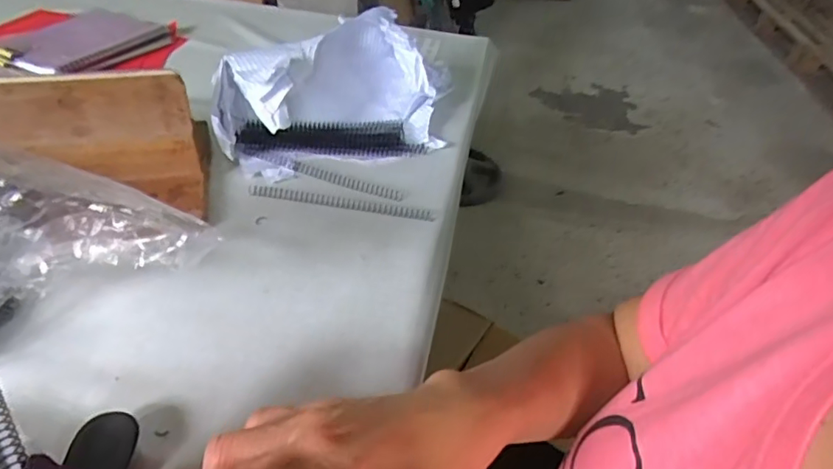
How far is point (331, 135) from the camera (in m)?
0.714
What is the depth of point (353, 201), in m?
0.626
